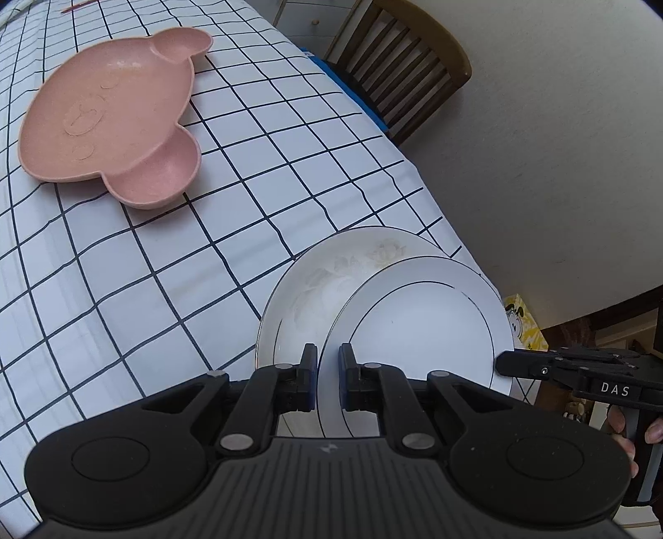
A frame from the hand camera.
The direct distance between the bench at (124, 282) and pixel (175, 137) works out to eleven centimetres.
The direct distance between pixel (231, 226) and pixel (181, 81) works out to fifteen centimetres.
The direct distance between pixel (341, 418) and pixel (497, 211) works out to ninety centimetres.
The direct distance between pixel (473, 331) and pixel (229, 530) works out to twenty centimetres.
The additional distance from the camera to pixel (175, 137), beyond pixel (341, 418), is four centimetres.
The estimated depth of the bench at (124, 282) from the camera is seventeen centimetres.
